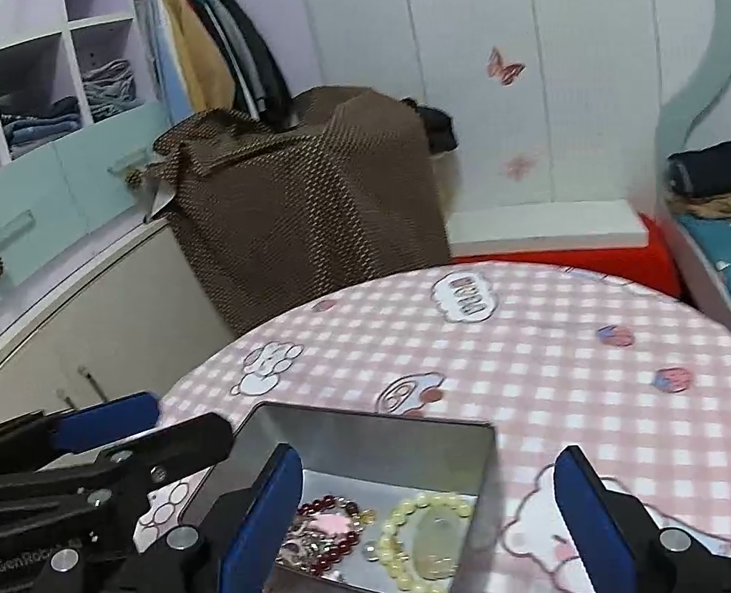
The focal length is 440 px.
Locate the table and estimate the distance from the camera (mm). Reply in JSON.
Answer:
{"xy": [604, 375], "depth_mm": 282}

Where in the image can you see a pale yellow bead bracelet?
(425, 543)

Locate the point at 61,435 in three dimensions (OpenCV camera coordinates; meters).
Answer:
(-0.140, 0.057, 0.157)

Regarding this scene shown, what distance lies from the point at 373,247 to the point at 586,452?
687mm

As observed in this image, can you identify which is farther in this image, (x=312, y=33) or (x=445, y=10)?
(x=312, y=33)

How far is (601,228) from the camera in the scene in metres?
1.166

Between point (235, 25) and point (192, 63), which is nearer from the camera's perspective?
point (192, 63)

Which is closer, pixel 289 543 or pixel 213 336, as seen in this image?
pixel 289 543

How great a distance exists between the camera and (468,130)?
4.605 ft

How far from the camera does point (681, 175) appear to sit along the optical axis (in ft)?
3.320

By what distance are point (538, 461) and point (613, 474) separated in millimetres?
48

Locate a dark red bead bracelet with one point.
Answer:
(320, 507)

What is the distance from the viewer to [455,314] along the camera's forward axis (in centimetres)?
40.6

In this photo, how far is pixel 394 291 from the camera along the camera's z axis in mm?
474

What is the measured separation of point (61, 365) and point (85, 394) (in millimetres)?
79

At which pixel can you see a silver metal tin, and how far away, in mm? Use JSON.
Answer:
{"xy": [352, 429], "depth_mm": 233}

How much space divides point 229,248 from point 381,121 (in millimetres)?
460

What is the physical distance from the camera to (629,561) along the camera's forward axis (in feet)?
0.188

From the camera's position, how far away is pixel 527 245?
4.094 feet

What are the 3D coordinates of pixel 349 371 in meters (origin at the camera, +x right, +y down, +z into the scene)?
(-0.014, 0.064, 0.374)

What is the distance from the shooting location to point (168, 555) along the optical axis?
0.066 metres
